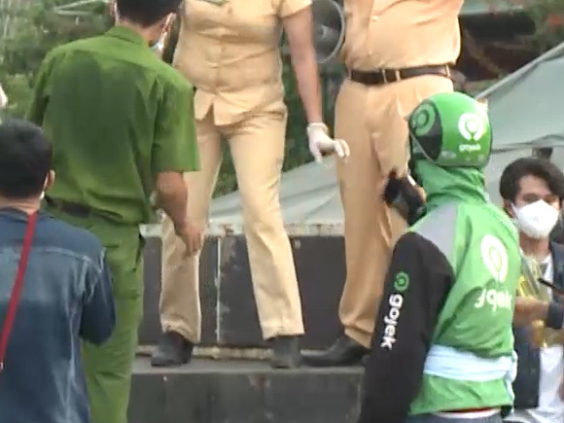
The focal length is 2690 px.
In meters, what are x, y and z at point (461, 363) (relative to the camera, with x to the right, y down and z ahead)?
(0.53, 0.44, 7.93)

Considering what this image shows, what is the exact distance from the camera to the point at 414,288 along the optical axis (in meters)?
7.81

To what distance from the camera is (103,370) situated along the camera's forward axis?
8555 millimetres

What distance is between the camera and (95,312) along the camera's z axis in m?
7.67

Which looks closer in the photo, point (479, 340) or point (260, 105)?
point (479, 340)

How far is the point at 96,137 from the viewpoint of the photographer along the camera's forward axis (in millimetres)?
8675

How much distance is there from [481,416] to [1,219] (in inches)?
61.1

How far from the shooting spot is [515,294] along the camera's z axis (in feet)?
26.8

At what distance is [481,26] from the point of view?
28.6 meters

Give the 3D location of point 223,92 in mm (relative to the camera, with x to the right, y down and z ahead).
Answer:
(-215, -433, 9828)

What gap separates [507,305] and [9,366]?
1541 millimetres

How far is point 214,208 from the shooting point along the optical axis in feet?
52.9

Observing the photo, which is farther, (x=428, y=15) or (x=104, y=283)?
(x=428, y=15)

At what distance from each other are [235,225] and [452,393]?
2.71m

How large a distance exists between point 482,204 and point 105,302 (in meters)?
1.20

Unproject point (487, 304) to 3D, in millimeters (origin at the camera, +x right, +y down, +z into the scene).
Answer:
(606, 275, 7963)

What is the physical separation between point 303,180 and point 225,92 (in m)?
10.3

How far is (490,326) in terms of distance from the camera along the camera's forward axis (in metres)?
7.97

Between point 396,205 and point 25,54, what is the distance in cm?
2242

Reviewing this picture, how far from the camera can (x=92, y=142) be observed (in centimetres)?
868
